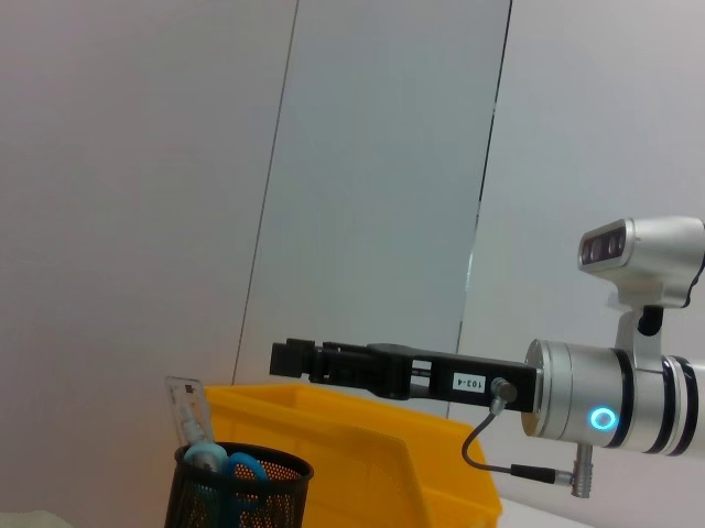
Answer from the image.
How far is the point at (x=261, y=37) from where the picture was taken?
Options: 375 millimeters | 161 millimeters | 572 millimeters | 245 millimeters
572 millimeters
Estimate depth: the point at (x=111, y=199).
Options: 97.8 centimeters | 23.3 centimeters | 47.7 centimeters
47.7 centimeters
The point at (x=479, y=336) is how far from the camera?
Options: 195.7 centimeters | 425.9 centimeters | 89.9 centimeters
89.9 centimeters
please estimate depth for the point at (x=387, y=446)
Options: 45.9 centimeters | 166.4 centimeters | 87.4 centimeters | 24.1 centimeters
45.9 centimeters
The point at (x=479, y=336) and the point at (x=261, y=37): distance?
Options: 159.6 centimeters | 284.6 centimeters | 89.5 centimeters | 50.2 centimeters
50.2 centimeters
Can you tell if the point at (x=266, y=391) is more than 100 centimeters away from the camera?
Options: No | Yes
No
